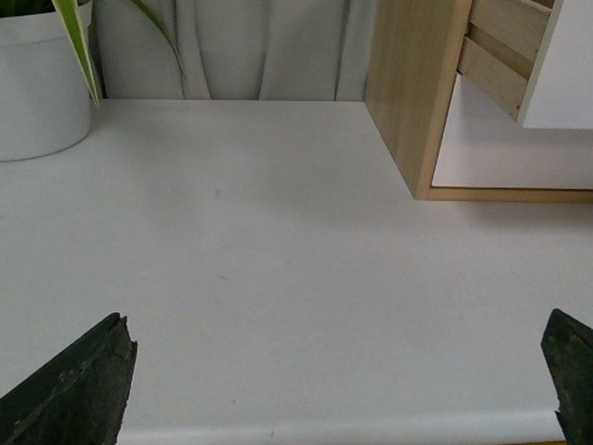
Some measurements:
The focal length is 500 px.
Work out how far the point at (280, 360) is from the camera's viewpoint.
284 mm
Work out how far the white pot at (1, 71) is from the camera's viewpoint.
423 mm
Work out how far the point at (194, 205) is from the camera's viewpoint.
435 mm
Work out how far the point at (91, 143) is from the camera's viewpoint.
541 mm
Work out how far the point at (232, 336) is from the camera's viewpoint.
299 mm
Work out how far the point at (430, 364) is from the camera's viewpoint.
286 mm
